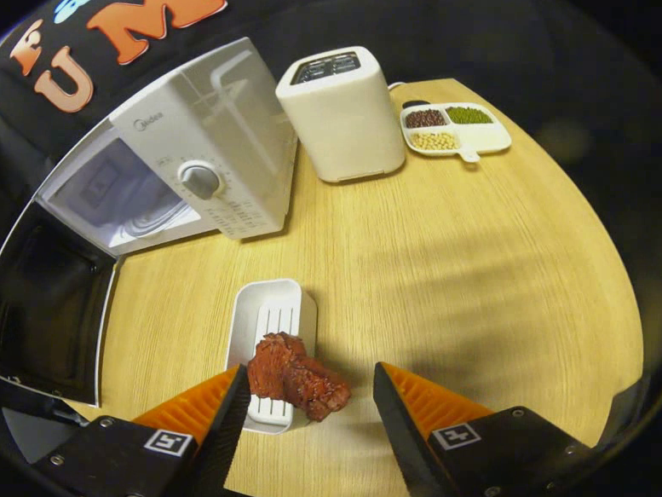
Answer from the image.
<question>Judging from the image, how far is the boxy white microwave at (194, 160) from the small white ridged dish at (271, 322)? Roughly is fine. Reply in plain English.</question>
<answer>Measured point to point, the boxy white microwave at (194, 160) and the small white ridged dish at (271, 322) are 19 centimetres apart.</answer>
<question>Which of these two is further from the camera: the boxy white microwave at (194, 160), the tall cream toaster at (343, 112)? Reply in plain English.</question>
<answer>Comparing the tall cream toaster at (343, 112) and the boxy white microwave at (194, 160), the more distant object is the tall cream toaster.</answer>
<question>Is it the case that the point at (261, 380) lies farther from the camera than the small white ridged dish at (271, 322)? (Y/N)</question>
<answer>N</answer>
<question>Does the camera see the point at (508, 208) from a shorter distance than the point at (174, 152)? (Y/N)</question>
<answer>N</answer>
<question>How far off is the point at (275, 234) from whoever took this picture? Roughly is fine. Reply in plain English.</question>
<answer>Measured from the camera, the point at (275, 234) is 35 centimetres away.</answer>
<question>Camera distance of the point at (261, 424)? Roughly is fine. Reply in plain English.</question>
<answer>The distance from the camera to the point at (261, 424) is 19 centimetres.</answer>
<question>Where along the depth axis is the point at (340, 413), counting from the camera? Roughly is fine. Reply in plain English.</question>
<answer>The distance from the camera to the point at (340, 413) is 21 centimetres.</answer>
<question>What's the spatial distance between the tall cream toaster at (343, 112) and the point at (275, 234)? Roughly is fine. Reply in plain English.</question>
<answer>distance from the tall cream toaster at (343, 112) to the point at (275, 234) is roughly 19 centimetres</answer>
